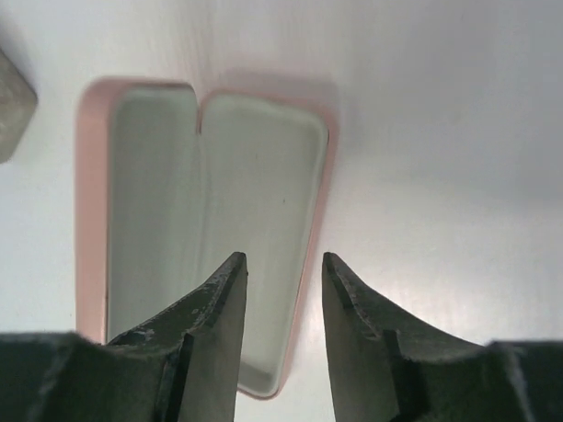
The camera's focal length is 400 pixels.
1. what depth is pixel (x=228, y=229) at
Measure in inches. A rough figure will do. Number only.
9
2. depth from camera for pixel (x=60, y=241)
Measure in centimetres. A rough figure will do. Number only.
28
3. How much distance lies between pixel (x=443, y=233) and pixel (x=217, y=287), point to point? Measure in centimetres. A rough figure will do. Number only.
11
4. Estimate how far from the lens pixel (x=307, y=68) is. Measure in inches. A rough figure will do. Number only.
7
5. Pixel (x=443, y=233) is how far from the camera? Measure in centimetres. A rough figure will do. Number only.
17
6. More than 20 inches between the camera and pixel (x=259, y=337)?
nope
